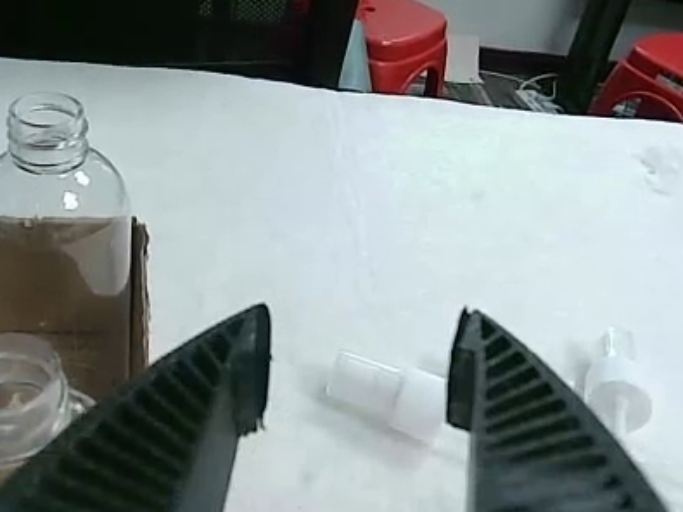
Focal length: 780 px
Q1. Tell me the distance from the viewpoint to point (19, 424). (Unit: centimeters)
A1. It's about 18.1 centimetres away.

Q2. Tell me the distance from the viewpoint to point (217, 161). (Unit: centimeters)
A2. It's about 43.3 centimetres away.

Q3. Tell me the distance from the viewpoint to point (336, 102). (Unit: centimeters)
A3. It's about 51.5 centimetres away.

